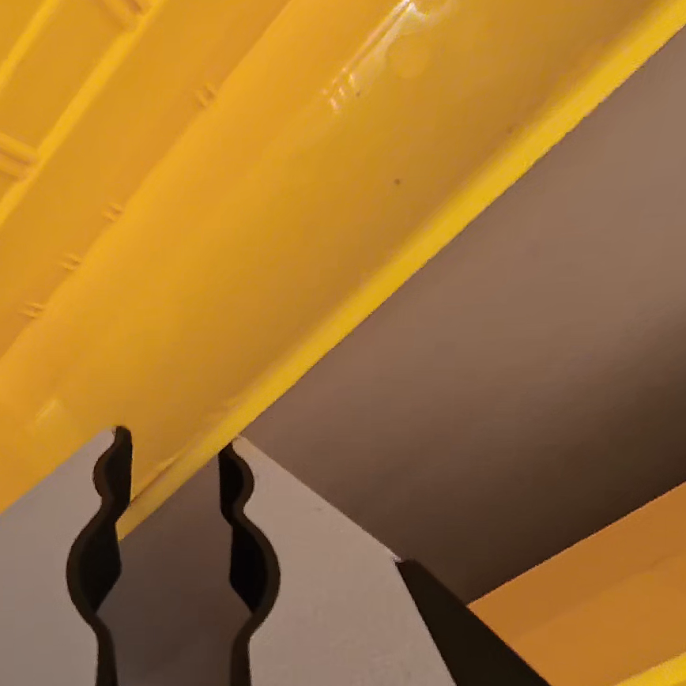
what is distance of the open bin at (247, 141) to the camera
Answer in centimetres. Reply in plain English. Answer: The open bin at (247, 141) has a depth from the camera of 21.8cm.
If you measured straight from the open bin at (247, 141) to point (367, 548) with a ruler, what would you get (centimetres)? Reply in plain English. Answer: The segment joining the open bin at (247, 141) and point (367, 548) has a length of 15.6cm.
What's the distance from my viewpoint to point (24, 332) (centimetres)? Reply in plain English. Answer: Seen from the camera, point (24, 332) lies at a depth of 22.2cm.
